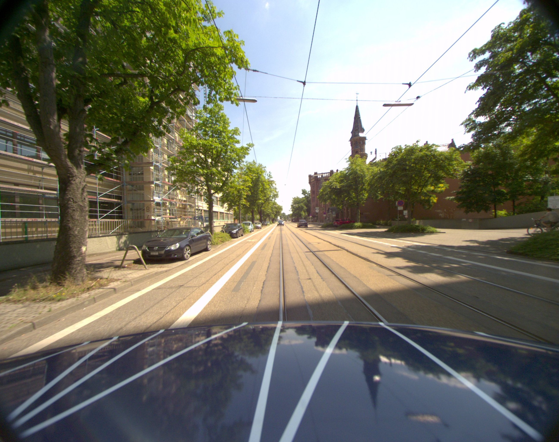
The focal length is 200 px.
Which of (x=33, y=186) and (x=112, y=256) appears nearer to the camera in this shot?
(x=112, y=256)

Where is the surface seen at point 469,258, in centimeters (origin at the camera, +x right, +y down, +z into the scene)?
(718, 136, 745)

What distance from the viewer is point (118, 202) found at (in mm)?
19862

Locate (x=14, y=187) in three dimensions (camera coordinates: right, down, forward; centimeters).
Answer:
(-1873, -253, 1384)

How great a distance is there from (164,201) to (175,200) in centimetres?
442

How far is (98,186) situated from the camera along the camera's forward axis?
210 inches

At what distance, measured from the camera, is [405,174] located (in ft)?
54.5

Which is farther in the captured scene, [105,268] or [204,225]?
[204,225]

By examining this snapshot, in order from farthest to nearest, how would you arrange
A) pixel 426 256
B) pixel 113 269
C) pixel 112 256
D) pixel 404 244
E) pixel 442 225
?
pixel 442 225
pixel 404 244
pixel 112 256
pixel 426 256
pixel 113 269

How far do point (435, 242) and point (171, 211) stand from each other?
93.2 ft

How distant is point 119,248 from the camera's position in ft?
35.4

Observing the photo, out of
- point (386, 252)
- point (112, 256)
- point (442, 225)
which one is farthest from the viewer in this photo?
point (442, 225)

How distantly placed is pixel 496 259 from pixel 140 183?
2689cm

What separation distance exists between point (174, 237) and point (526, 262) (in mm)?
14127

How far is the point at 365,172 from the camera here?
28.3 metres

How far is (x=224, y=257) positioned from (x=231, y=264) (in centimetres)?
191

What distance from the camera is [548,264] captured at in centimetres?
621

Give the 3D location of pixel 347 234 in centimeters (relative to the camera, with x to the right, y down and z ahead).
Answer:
(666, 115, 1947)

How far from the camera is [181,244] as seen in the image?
27.6 feet

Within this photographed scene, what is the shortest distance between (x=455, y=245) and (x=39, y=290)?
1650 cm

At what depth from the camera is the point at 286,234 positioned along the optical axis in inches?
856

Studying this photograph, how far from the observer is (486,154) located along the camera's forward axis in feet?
77.0

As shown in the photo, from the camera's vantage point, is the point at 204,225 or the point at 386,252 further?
the point at 204,225
